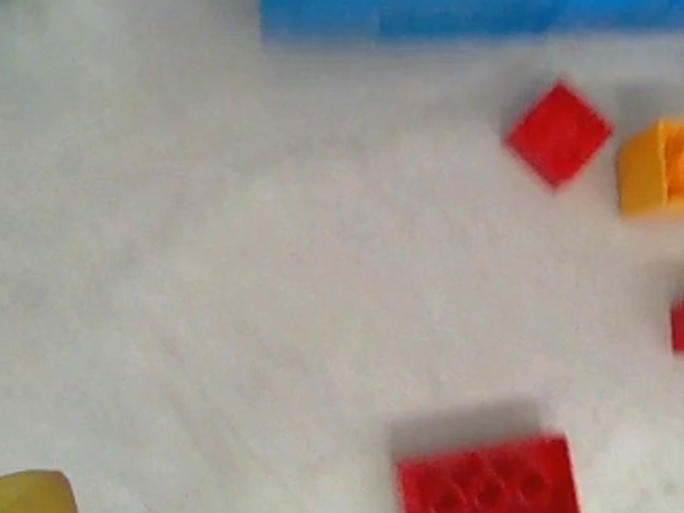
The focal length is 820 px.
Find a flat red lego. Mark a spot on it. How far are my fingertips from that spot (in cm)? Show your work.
Where the fingertips would meet: at (416, 512), depth: about 9.3 cm
Flat red lego: at (484, 493), depth: about 29.6 cm
Forward = object depth - fingertip depth = 29.6 - 9.3 = 20.3 cm
Right of the fingertips: about 2.6 cm
Down from the fingertips: about 7.0 cm
Distance = sqrt(forward^2 + right^2 + down^2) = sqrt(20.3^2 + 2.6^2 + 7.0^2) = 21.6 cm
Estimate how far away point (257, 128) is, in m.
0.33
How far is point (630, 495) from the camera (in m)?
0.32
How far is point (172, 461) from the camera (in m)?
0.30
